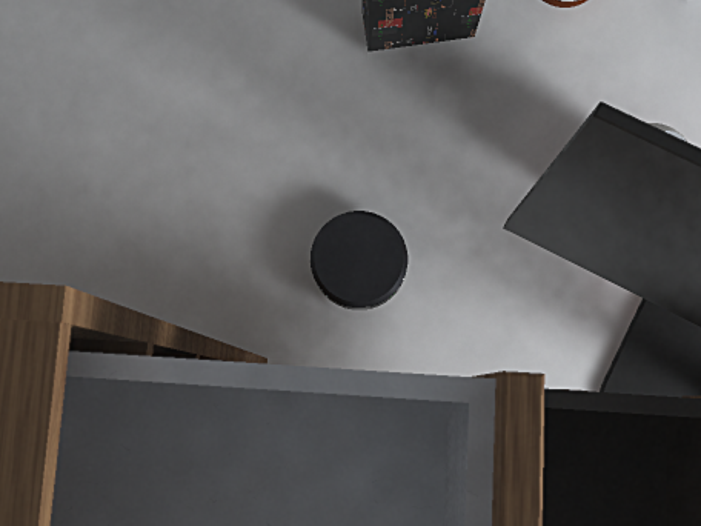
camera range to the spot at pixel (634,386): 34.0 inches
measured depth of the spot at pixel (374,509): 15.4 inches
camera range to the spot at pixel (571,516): 19.8 inches
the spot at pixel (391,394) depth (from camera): 12.4 inches
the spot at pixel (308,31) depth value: 36.2 inches
